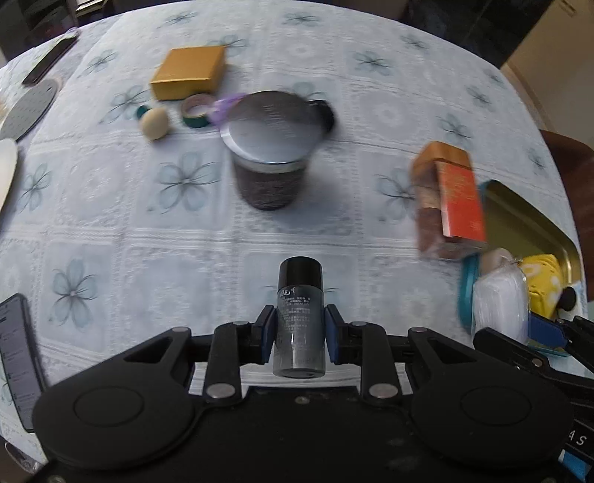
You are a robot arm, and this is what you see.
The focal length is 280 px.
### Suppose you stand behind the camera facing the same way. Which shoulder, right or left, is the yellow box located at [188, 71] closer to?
left

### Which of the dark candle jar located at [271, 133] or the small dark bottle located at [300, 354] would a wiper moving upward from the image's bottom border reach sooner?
the small dark bottle

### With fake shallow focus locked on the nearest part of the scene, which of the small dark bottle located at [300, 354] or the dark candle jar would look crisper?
the small dark bottle

